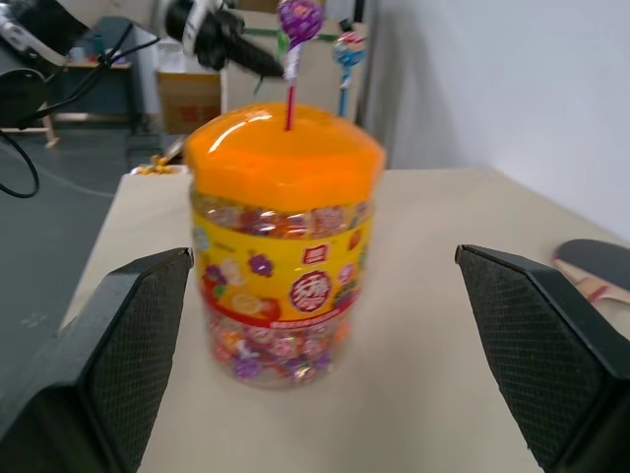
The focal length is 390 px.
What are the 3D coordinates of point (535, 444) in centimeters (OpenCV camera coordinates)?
(4.1, 3.8, 7.0)

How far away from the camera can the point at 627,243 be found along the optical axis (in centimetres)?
56.6

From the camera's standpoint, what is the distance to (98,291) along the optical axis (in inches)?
2.81

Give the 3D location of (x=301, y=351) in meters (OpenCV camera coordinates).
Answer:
(-0.006, 0.083, 0.278)

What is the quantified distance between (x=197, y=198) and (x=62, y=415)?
19.5 cm

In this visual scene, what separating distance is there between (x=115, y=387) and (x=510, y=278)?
0.077 metres

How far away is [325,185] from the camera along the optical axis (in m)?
0.217

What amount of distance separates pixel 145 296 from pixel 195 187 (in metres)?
0.178

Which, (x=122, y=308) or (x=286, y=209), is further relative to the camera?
(x=286, y=209)

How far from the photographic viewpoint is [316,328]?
0.270m

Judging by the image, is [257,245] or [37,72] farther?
[37,72]

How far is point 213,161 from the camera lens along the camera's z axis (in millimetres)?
220

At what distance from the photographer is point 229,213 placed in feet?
0.749

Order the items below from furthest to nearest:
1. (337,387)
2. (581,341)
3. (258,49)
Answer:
(258,49), (337,387), (581,341)

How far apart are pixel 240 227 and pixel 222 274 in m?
0.038

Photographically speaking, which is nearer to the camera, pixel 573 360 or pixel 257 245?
pixel 573 360

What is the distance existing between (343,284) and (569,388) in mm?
199

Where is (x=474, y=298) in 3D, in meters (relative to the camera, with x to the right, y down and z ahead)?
(0.041, 0.015, 0.095)

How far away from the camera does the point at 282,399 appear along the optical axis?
0.288 meters

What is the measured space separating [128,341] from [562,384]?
0.074m

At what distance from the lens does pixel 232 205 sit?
0.743ft

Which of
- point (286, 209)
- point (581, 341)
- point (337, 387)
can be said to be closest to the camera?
point (581, 341)

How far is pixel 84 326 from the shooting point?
6.3 centimetres
